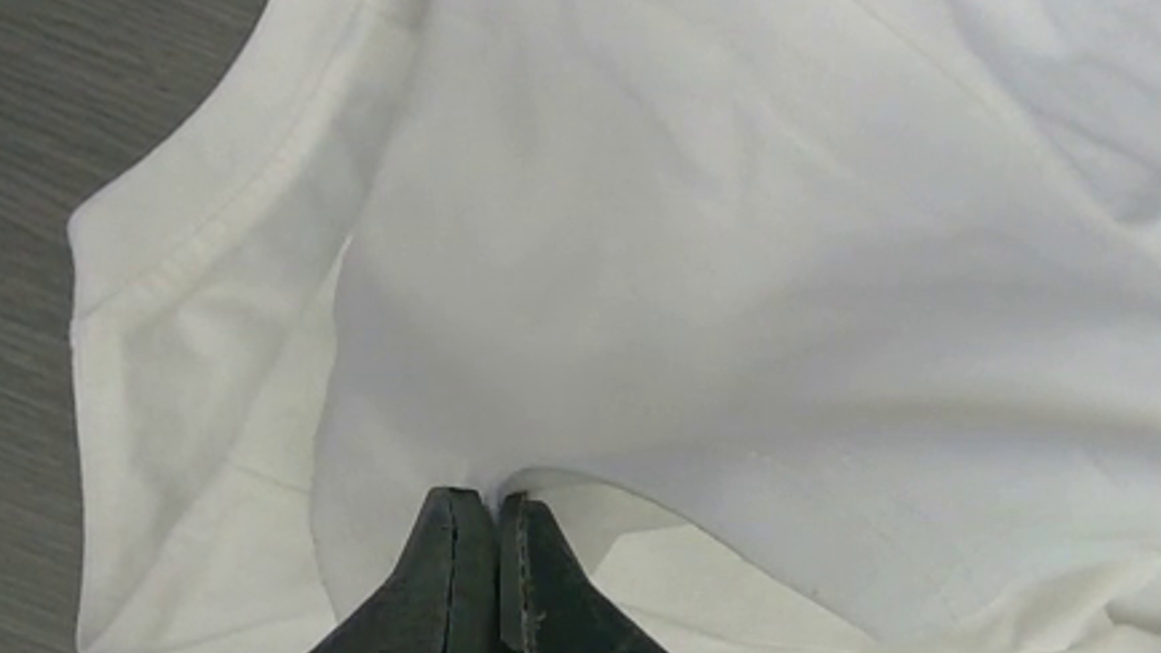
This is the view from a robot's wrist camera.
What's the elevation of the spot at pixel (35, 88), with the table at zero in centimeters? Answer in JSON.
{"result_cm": 0.0}
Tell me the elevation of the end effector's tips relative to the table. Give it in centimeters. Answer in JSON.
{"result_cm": 11.0}
